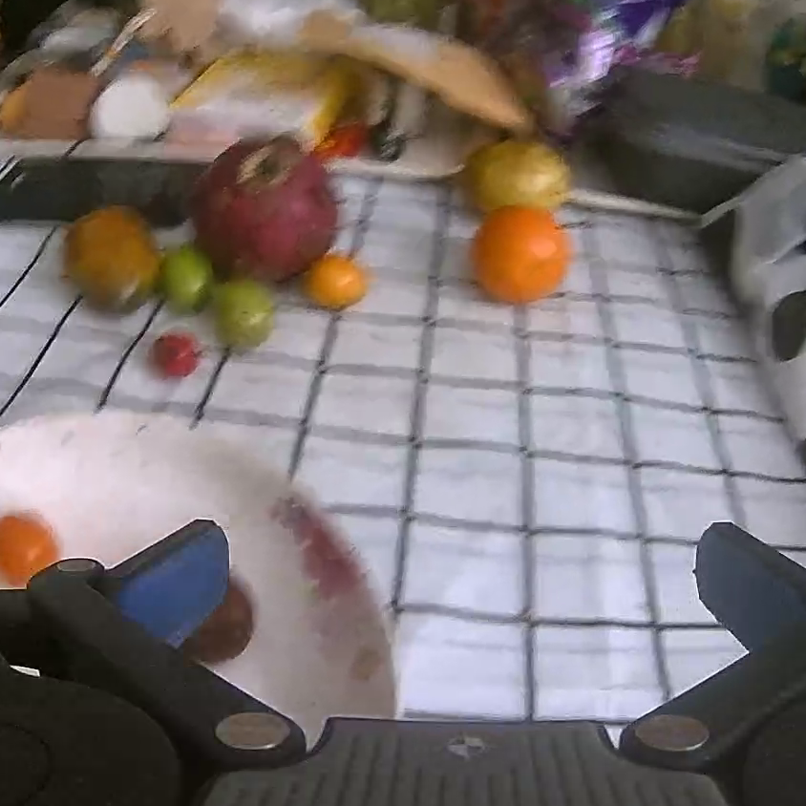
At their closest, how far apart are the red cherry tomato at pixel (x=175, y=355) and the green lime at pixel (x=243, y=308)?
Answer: 1.4 cm
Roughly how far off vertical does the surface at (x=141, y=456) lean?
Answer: 44°
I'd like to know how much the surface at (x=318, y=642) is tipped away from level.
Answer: 33°
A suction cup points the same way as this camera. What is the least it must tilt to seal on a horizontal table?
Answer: 45°
